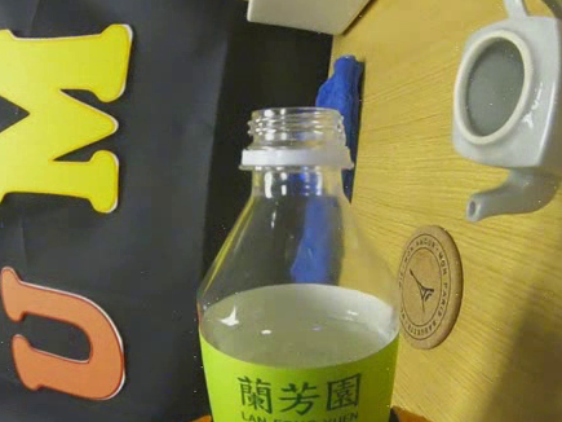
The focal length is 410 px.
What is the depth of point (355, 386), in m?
0.099
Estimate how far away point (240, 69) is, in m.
0.599
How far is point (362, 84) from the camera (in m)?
0.456
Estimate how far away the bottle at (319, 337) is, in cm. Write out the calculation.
True span: about 5.2 cm
Opposite edges: (201, 343), (397, 334)
Span in pixels = sqrt((397 - 201)^2 + (343 - 334)^2) = 196 px
Depth = focal length * true span / span in pixels = 410 * 5.2 / 196 = 10.9 cm
